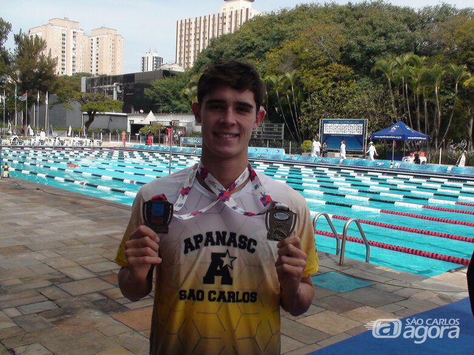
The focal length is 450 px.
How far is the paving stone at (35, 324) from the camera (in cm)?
378.1
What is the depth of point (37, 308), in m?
4.12
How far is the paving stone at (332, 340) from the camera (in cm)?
372.9
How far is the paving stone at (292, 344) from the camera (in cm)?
362.1
